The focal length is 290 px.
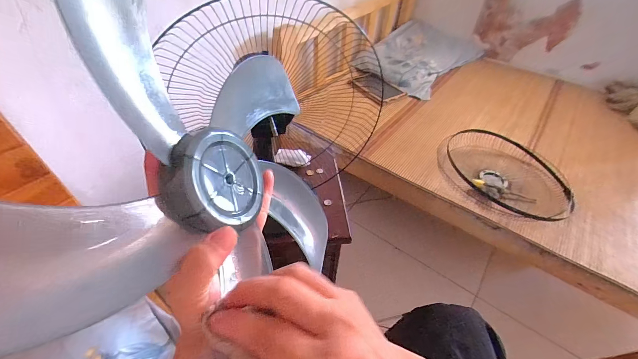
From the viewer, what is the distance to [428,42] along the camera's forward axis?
1.61 m

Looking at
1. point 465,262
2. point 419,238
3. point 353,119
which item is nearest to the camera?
point 353,119

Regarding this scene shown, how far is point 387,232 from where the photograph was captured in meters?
1.30

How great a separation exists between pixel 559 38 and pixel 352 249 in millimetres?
1448

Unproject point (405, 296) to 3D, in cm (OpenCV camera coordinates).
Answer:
(38.4, 52.3, 128.4)

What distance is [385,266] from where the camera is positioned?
52.03 inches

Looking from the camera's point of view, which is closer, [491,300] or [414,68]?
[491,300]

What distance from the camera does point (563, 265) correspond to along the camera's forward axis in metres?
0.78

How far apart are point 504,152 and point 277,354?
3.615 feet

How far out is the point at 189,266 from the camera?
17.9 centimetres

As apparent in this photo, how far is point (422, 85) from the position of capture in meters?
1.36

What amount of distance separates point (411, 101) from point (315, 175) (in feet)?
2.30

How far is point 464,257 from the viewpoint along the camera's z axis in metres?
1.08

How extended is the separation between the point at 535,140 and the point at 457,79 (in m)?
0.54

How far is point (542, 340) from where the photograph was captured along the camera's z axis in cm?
95.6

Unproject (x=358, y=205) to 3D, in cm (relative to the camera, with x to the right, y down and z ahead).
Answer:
(18.4, 12.2, 135.0)

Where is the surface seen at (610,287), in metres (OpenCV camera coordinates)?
(0.718, 0.266, 0.710)

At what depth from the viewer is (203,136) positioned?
0.21 metres

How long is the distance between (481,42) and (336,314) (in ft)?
5.88

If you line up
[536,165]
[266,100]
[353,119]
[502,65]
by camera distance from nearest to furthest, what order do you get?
[266,100], [353,119], [536,165], [502,65]

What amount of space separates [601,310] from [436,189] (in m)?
0.52

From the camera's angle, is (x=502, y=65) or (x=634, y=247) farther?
(x=502, y=65)

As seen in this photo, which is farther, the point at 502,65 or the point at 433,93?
the point at 502,65
